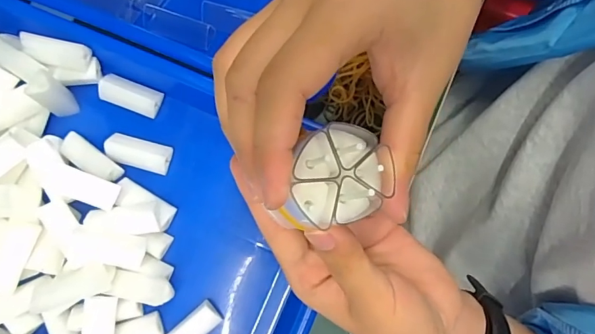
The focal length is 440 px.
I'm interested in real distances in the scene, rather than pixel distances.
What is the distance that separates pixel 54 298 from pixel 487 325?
259mm

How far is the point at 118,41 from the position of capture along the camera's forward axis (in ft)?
1.043

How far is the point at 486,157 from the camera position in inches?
14.24

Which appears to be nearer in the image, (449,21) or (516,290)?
(449,21)

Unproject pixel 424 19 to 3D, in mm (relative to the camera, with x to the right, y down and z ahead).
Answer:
(48, -56, 166)

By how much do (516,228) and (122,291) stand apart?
0.948ft

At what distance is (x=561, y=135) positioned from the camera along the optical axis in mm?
287

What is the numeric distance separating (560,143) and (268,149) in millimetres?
232

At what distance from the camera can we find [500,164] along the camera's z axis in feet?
1.160

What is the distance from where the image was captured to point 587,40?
0.258m

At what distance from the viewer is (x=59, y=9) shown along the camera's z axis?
0.325 metres

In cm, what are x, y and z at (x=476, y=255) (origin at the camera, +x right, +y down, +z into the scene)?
(15.0, 7.4, 36.6)

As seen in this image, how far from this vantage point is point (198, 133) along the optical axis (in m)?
0.330

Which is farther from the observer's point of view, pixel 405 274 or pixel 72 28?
pixel 72 28

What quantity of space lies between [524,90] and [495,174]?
0.071m

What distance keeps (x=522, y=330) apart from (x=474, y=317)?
2.04 inches

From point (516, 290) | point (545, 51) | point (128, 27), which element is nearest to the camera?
point (545, 51)

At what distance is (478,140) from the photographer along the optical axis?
1.191 feet

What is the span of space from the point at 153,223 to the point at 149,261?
28 mm

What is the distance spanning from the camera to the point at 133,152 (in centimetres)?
31.4

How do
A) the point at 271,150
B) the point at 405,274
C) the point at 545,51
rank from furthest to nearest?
the point at 545,51 → the point at 405,274 → the point at 271,150

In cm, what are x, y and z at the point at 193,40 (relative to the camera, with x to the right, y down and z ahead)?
(-8.2, -10.0, 34.2)

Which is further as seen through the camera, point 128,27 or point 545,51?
point 128,27
